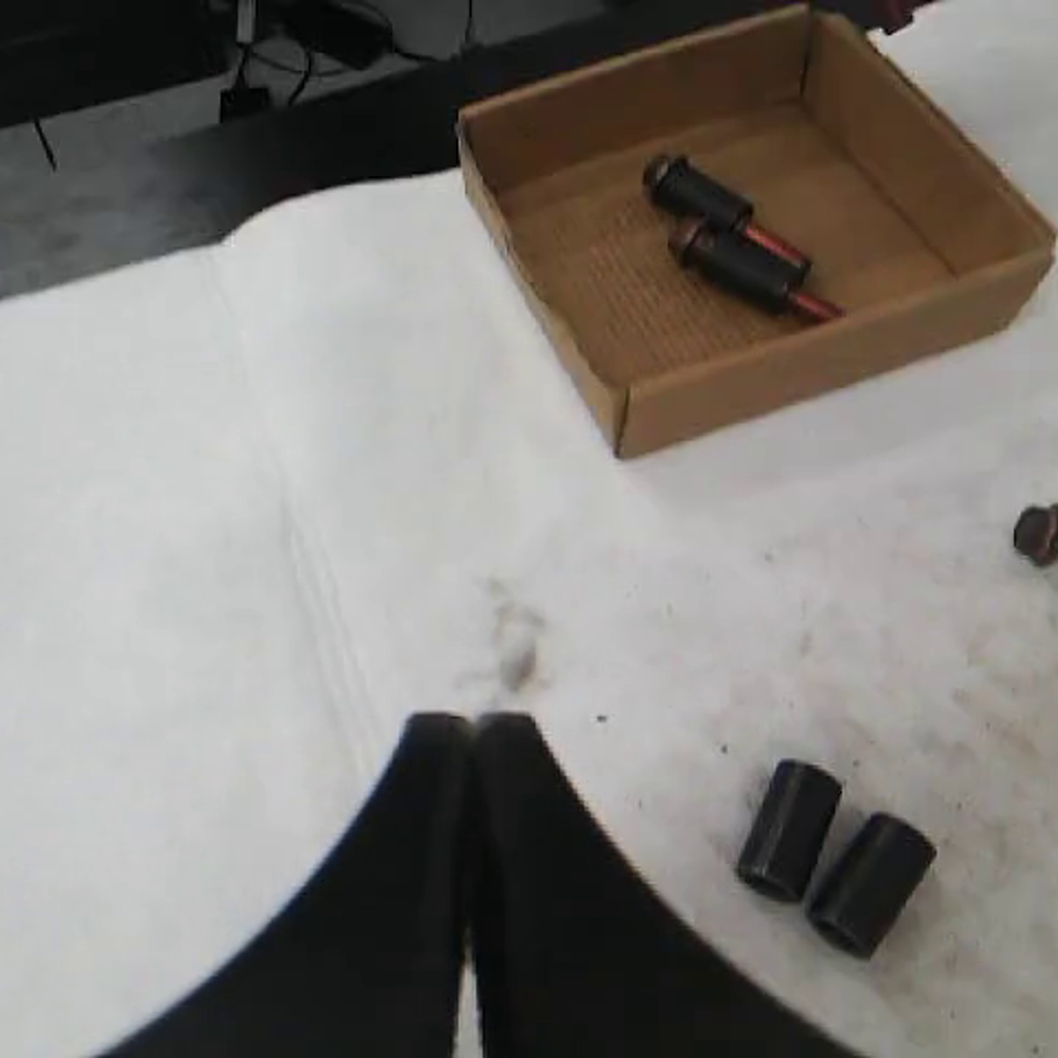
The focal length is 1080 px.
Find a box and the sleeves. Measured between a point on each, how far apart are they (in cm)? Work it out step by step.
Box: at (779, 364), depth ≈ 35.0 cm
Sleeves: at (873, 884), depth ≈ 27.7 cm
Difference across the image ≈ 13.9 cm
Depth difference = 35.0 − 27.7 = 7.3 cm
Distance = √(difference across the image² + depth difference²) = √(13.9² + 7.3²) = 15.7 cm
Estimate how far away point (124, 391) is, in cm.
40.5
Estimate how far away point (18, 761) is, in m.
0.328
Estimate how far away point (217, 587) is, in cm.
35.5
